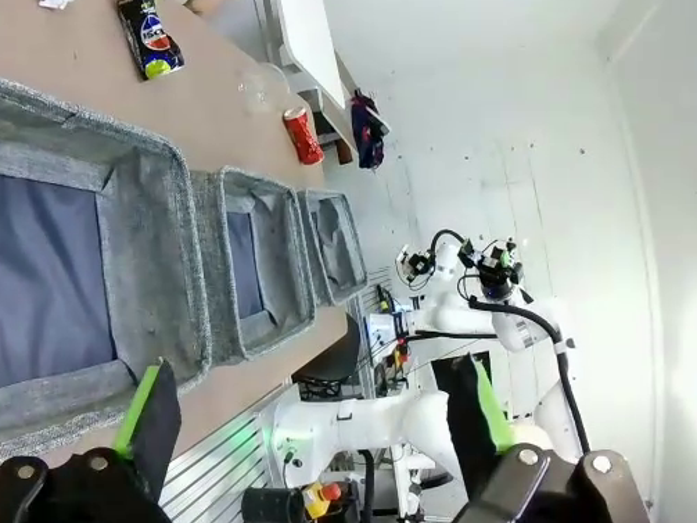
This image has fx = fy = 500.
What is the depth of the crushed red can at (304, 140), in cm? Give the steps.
Actual span ≈ 13.1 cm
Edge pixels: (292, 108), (313, 162)
Apparent span = √((313 - 292)² + (162 - 108)²) = 58 px
Depth = focal length × actual span / apparent span = 500 × 13.1 / 58 = 112.9 cm
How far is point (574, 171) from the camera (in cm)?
332.1
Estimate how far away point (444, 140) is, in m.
3.717
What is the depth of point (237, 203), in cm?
74.1
